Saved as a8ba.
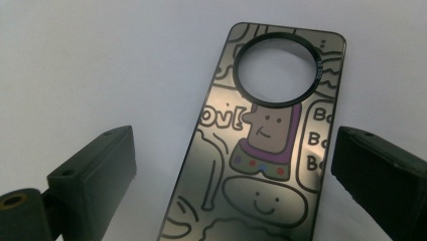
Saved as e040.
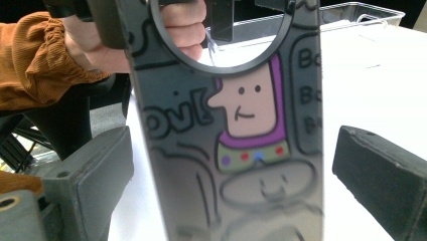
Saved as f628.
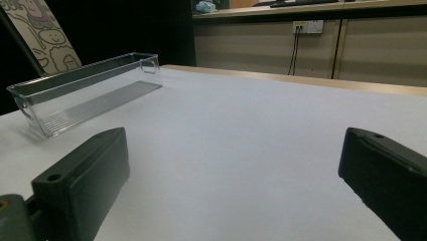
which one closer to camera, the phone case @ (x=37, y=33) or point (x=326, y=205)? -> Point (x=326, y=205).
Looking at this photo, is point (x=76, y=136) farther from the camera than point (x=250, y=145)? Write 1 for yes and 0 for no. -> 1
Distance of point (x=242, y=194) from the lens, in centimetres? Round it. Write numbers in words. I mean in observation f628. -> Twenty-one centimetres.
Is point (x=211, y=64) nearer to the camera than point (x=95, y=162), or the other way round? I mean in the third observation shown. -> Point (x=95, y=162).
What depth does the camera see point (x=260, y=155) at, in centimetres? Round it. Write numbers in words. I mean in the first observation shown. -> Thirteen centimetres.
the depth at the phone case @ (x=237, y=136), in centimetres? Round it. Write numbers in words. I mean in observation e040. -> Nine centimetres.
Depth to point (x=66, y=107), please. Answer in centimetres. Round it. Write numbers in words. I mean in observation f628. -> Thirty-six centimetres.
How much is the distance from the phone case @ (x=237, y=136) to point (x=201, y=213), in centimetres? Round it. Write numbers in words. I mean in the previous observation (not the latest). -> Four centimetres.
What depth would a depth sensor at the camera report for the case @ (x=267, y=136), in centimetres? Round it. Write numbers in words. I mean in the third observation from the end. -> Thirteen centimetres.
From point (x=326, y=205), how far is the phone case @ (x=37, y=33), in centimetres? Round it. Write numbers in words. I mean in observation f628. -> Thirty-eight centimetres.
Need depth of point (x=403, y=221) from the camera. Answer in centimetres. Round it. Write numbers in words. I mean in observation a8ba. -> Six centimetres.
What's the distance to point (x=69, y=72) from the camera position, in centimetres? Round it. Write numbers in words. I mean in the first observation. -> Nineteen centimetres.
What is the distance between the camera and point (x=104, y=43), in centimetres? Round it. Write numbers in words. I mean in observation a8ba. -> Nineteen centimetres.
